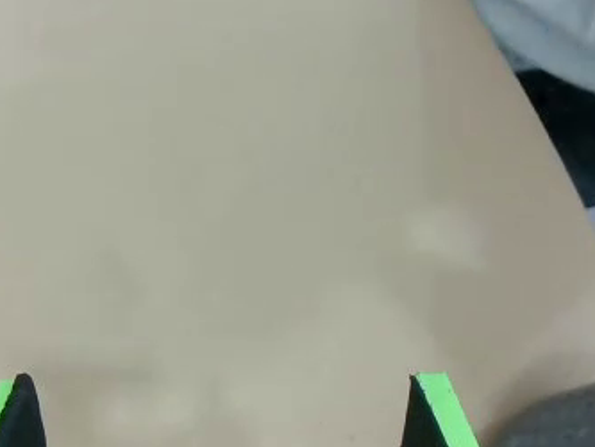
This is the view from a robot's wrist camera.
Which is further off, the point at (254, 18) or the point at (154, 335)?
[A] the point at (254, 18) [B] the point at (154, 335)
[A] the point at (254, 18)
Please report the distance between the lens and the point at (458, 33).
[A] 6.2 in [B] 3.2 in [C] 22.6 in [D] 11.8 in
[C] 22.6 in
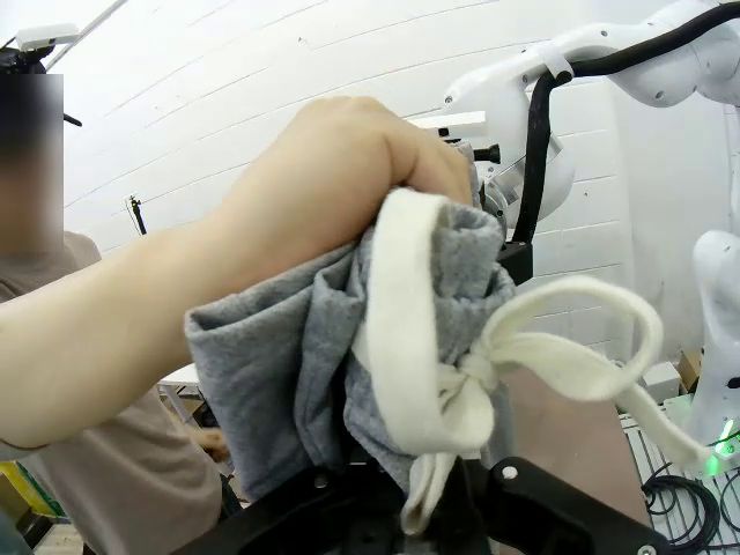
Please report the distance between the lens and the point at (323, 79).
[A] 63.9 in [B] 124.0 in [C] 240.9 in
[A] 63.9 in
